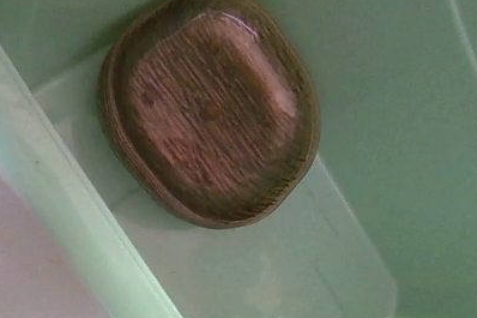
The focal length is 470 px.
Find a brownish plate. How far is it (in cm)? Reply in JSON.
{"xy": [211, 107], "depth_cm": 30.3}
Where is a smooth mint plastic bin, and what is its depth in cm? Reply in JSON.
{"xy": [421, 9], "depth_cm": 26.0}
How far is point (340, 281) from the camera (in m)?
0.38
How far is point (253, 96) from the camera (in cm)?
31.8
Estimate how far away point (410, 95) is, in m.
0.30
